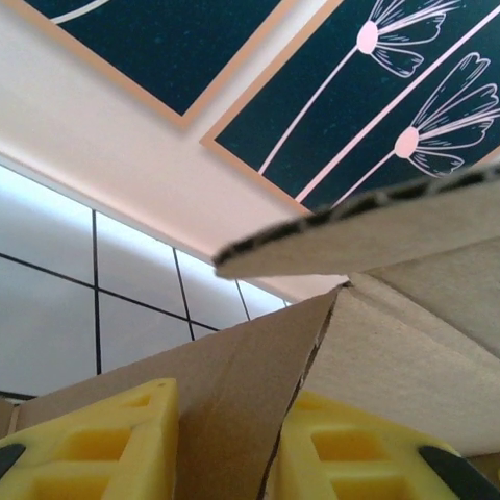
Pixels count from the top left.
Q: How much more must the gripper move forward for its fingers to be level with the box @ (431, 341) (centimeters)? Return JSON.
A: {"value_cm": 1.7}
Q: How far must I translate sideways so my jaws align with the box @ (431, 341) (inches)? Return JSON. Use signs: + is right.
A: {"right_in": 2.2}
